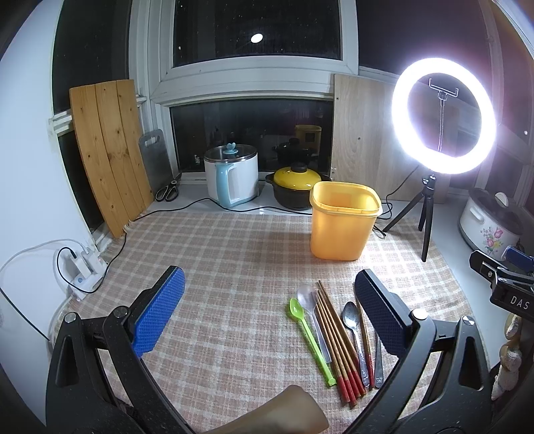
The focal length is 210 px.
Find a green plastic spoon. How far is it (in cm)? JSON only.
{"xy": [295, 309], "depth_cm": 32.6}
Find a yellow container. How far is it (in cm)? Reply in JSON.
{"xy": [347, 210], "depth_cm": 34.6}
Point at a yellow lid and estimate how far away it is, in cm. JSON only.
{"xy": [297, 177], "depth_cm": 57.0}
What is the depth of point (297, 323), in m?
0.307
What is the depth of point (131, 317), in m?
0.062
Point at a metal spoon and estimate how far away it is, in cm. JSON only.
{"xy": [351, 315], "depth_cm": 30.7}
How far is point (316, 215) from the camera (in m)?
0.380
